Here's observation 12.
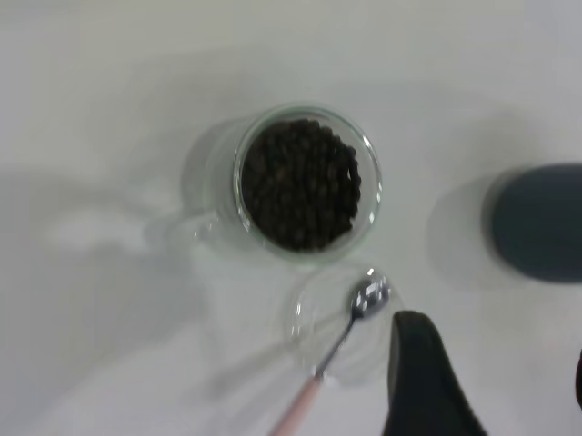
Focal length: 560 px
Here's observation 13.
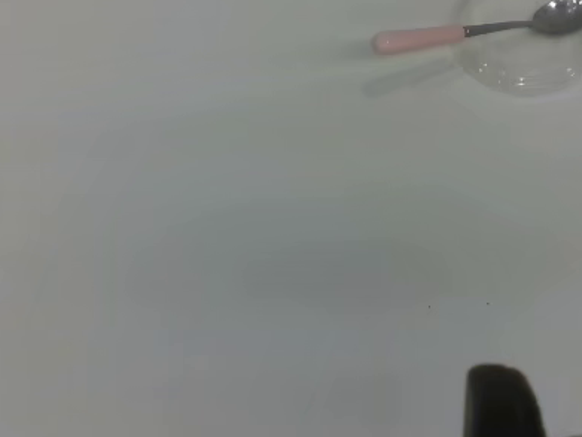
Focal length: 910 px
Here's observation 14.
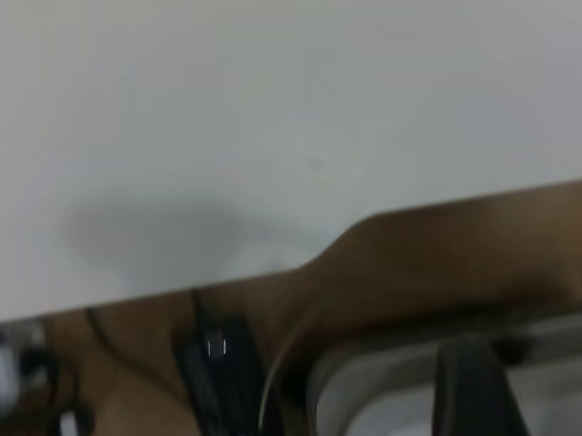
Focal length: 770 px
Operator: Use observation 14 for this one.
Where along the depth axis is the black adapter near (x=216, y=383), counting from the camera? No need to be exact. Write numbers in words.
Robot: One thousand one hundred seventy-nine millimetres
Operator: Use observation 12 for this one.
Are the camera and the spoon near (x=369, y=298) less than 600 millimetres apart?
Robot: Yes
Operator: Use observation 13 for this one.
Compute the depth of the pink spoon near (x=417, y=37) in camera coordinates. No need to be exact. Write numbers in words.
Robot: Five hundred fifty-seven millimetres
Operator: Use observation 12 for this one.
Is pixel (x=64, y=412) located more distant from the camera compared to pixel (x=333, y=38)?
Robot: No
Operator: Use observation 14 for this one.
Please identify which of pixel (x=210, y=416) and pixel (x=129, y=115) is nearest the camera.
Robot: Pixel (x=129, y=115)
